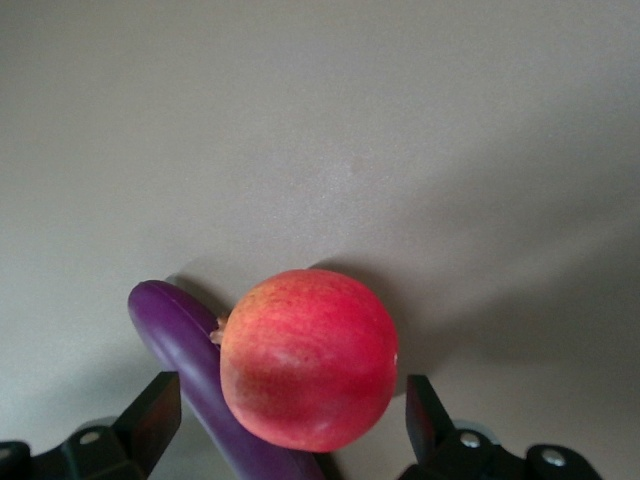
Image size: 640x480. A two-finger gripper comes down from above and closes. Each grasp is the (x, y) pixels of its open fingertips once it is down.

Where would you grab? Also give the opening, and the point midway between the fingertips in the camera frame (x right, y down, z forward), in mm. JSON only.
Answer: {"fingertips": [[239, 284], [393, 421]], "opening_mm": 90, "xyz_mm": [-4, 48, 171]}

